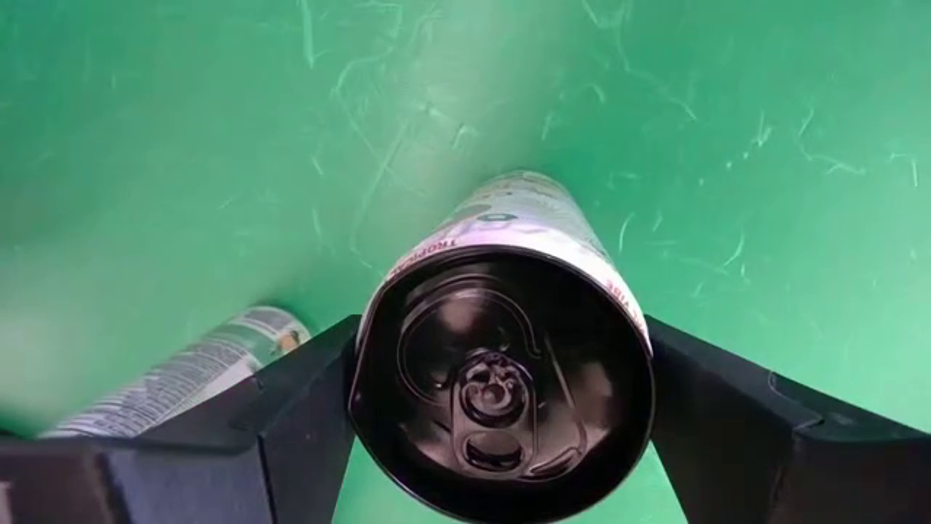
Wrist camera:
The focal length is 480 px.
From the camera, how far is the black-topped can @ (502,390)?

around 0.087 metres

distance left right from fingers to the black-topped can @ (502,390)?

0.004 metres to the left

